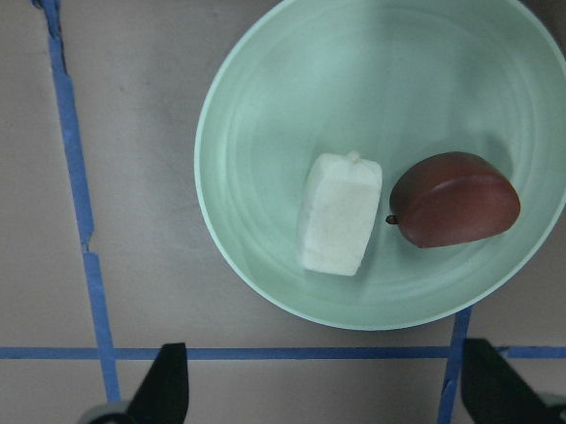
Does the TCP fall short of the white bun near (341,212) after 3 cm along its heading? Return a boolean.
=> true
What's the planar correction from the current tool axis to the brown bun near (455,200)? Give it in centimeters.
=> right 7.3 cm / up 4.6 cm
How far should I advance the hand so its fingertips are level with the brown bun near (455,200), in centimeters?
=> 7.3 cm
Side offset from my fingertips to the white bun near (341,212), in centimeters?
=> right 1.4 cm
